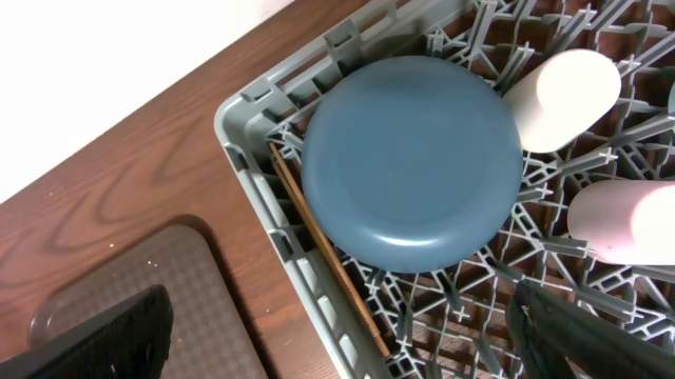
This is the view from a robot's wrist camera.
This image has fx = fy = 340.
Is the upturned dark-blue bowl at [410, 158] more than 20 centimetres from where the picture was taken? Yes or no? yes
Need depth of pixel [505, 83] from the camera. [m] 0.337 metres
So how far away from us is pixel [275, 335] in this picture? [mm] 399 millimetres
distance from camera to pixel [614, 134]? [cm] 32.7 centimetres
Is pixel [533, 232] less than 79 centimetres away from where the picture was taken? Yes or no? yes
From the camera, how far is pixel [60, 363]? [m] 0.060 metres
